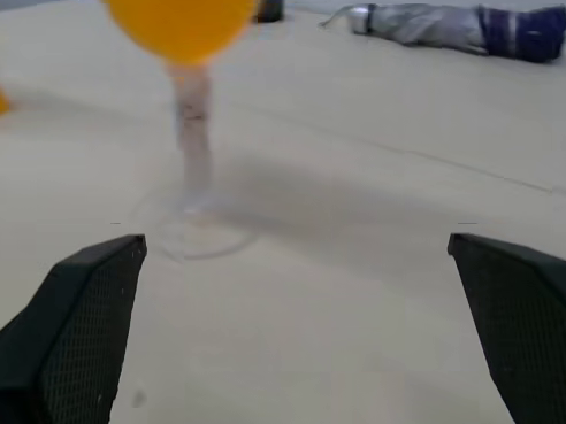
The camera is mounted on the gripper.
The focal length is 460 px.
**Question:** Depth estimate for the spot at (241, 221), please.
**Answer:** Approximately 236 millimetres.

**Question:** Depth estimate for the spot at (465, 14), please.
**Answer:** Approximately 516 millimetres.

**Question:** Depth estimate for the spot at (560, 328), please.
**Answer:** Approximately 70 millimetres.

**Question:** Depth estimate for the spot at (544, 318), please.
**Answer:** Approximately 73 millimetres.

**Question:** Depth estimate for the spot at (465, 218), please.
**Answer:** Approximately 245 millimetres.

